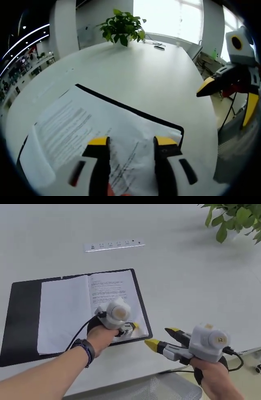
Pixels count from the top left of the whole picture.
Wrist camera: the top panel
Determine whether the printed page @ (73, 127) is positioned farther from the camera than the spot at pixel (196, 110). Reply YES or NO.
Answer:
NO
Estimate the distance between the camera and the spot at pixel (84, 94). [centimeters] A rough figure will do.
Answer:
about 20 centimeters
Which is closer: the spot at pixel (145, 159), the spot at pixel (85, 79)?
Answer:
the spot at pixel (145, 159)
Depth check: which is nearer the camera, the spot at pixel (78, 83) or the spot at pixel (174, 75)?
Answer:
the spot at pixel (78, 83)
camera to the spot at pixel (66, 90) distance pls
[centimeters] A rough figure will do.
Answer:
about 22 centimeters
